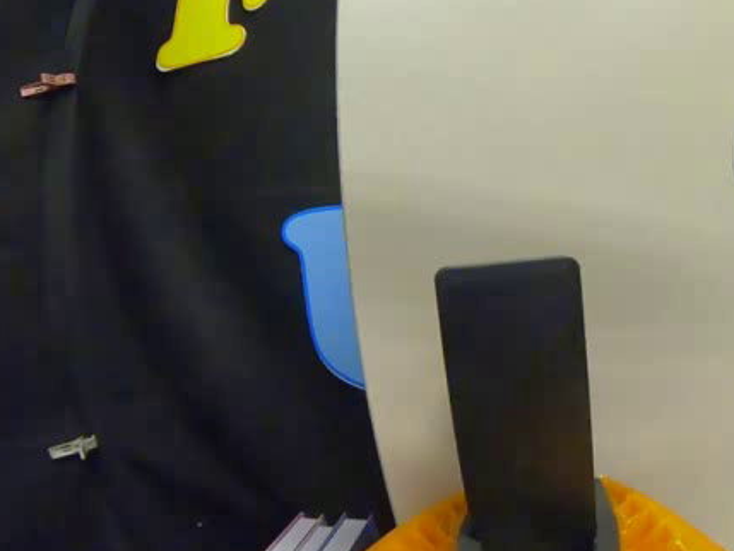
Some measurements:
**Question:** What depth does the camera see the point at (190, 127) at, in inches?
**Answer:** The point at (190, 127) is at a depth of 29.7 inches.

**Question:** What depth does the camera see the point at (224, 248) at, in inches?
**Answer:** The point at (224, 248) is at a depth of 29.7 inches.

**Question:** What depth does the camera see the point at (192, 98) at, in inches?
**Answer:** The point at (192, 98) is at a depth of 29.6 inches.

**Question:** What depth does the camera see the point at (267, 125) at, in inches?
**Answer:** The point at (267, 125) is at a depth of 28.8 inches.

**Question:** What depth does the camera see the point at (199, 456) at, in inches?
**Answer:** The point at (199, 456) is at a depth of 30.2 inches.

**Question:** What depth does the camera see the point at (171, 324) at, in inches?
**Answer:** The point at (171, 324) is at a depth of 29.9 inches.

